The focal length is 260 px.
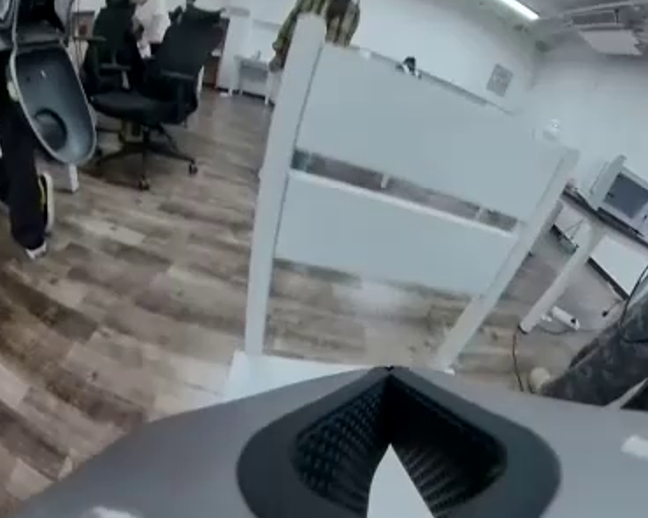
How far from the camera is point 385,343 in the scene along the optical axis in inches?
40.12

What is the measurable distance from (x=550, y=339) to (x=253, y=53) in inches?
230.46

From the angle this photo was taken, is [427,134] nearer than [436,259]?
Yes

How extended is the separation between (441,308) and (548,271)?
5.041 ft

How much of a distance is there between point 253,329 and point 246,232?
3.540 ft

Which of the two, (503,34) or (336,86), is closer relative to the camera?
(336,86)

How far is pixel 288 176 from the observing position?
0.265 m

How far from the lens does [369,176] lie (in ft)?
8.529

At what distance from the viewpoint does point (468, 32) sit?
314.8 cm

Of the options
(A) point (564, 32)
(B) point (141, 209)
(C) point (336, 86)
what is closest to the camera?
(C) point (336, 86)

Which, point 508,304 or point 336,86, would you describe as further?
point 508,304

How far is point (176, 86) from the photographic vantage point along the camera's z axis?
135.5cm

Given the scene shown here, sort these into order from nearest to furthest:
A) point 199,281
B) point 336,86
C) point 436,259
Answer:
point 336,86, point 436,259, point 199,281

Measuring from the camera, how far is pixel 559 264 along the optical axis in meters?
2.028

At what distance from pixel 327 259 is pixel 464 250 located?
0.175 meters

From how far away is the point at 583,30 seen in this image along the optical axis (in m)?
1.646

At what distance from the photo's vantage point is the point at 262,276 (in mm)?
331

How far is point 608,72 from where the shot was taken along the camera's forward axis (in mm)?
1810

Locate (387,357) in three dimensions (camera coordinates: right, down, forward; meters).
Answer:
(0.230, 0.382, 0.969)

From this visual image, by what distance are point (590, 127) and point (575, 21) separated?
61.73 inches

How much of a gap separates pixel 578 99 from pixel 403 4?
330.2 cm

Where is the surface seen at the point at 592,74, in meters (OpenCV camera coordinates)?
(3.864, -2.777, 2.083)

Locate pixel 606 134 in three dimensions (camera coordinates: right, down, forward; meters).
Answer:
(3.658, -1.639, 2.006)
